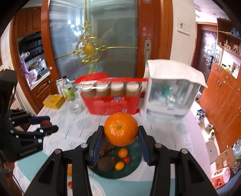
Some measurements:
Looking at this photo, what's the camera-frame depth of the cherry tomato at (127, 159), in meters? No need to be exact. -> Approx. 0.31 m
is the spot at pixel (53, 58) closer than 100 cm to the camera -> Yes
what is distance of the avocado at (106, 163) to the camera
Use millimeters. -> Approx. 271 mm
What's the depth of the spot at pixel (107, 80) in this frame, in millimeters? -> Approx. 383 mm
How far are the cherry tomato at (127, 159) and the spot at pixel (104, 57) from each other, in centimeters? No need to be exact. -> Approx. 55 cm
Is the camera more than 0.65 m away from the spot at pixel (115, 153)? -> No
